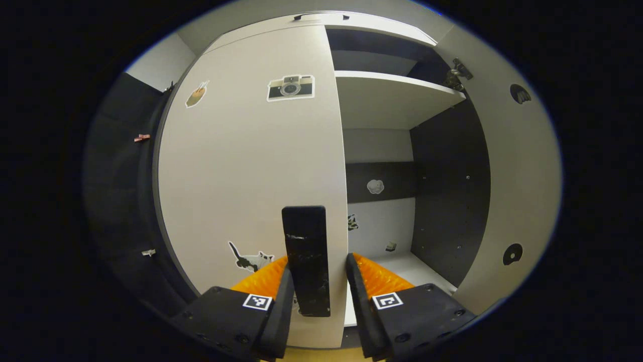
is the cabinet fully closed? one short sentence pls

No, the right side is open and the inside is visible.

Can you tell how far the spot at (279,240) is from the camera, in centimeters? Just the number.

14.5

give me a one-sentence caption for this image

A gripper with orange fingers reaches toward the black handle of a sticker-decorated white sliding door on a cabinet.

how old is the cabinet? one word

Unknown

